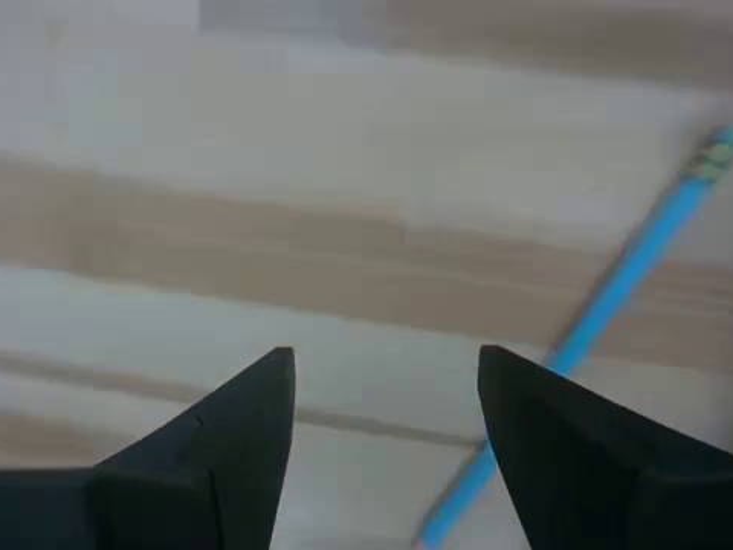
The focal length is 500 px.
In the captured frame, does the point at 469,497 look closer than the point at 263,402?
No

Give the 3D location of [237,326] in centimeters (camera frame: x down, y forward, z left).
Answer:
(1.9, 18.2, 4.8)

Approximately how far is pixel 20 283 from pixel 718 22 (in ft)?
0.83

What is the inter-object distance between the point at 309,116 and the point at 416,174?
0.04 metres

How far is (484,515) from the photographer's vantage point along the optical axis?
19.6 centimetres

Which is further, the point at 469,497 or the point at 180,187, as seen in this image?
the point at 469,497

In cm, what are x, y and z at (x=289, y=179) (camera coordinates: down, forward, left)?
(-3.3, 16.9, 2.7)

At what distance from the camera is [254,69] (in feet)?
0.53

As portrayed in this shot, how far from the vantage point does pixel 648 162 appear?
0.17 m

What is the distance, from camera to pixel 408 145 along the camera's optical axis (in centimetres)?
16.6

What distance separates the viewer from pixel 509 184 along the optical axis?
16.8 cm

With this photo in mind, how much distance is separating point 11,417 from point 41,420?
0.01m

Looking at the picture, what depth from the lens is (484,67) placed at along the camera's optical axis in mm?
160

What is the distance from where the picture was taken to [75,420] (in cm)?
19.2

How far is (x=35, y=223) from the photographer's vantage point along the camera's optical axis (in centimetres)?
17.5

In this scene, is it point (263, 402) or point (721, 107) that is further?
point (721, 107)

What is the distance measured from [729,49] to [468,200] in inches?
3.51

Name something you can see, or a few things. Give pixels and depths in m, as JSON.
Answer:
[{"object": "blue pencil", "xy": [628, 291], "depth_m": 0.174}]
